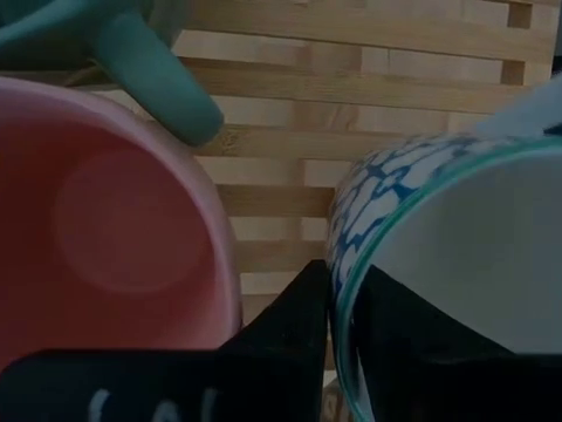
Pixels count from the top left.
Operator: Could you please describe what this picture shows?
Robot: A close view from above shows a pink cup, a blue-and-white patterned cup with a teal rim and part of a teal item with a handle on a slatted wooden surface, with dark gripper fingers at the bottom.
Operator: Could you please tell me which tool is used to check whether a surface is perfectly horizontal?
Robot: A spirit level
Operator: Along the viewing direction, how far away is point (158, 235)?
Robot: 6.7 inches
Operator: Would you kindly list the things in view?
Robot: A pink cup, a patterned cup, a teal item with a handle, a slatted wooden surface and a dark gripper.
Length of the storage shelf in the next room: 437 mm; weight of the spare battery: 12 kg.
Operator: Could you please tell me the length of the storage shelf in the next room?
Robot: 437 mm
